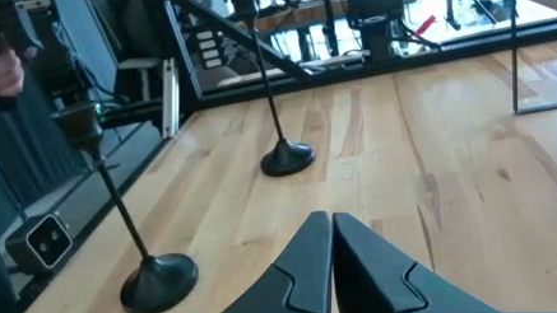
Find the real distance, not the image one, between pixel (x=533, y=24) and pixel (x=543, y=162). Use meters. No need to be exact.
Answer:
Taking depth into account, pixel (x=533, y=24) and pixel (x=543, y=162) are 0.43 m apart.
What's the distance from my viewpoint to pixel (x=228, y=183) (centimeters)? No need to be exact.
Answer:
The range from the camera to pixel (x=228, y=183) is 51 cm.
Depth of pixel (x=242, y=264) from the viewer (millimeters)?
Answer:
The z-distance from the camera to pixel (x=242, y=264) is 364 mm.
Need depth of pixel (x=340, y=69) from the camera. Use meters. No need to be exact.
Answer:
Pixel (x=340, y=69) appears at a camera distance of 0.74 m.
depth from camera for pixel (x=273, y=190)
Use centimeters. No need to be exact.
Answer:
From the viewpoint of this photo, pixel (x=273, y=190) is 46 cm away.
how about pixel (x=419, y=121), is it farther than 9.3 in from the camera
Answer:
Yes
